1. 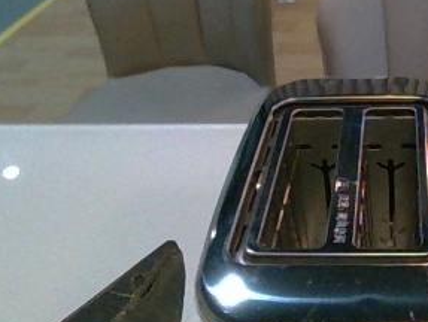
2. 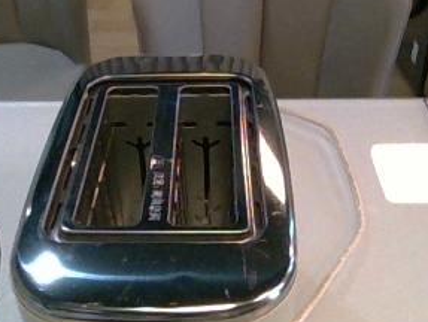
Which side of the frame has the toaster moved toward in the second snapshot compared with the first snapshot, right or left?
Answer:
left
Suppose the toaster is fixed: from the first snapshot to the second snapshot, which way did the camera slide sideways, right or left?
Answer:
right
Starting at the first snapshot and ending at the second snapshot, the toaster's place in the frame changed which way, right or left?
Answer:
left
